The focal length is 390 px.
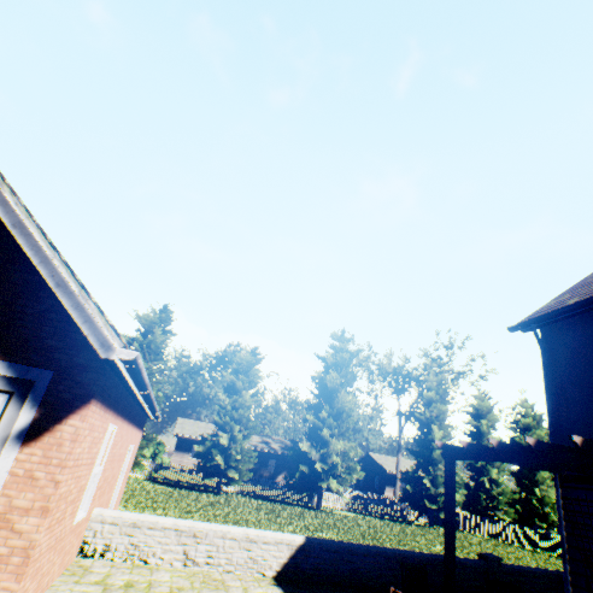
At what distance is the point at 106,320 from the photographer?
526 cm

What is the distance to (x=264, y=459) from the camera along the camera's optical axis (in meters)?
51.7

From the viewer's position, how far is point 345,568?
9132mm

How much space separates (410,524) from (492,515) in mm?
9415

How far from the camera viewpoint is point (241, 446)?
2762 cm

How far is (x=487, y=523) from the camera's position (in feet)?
96.1

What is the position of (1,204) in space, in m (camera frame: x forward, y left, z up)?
(5.49, 4.05, 1.28)

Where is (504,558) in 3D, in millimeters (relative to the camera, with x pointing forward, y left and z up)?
(18136, -9904, -12416)

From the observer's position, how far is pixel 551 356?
9.85 metres

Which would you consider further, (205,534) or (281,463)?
(281,463)

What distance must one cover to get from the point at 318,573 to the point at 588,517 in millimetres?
5967

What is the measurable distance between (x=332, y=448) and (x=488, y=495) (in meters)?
15.8

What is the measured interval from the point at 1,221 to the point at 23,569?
15.1 feet

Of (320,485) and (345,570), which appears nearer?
(345,570)

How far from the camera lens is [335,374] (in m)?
30.9

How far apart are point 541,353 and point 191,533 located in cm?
961

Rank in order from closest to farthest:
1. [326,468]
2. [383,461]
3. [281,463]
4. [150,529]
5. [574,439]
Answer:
[574,439] → [150,529] → [326,468] → [281,463] → [383,461]

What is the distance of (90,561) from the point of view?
307 inches

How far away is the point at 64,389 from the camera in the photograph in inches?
212

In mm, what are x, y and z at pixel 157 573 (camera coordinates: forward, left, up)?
(7719, 2658, -5339)

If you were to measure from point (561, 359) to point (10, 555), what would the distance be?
36.9ft

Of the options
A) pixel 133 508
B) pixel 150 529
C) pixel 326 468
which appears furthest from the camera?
pixel 326 468

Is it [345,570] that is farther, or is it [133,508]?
[133,508]
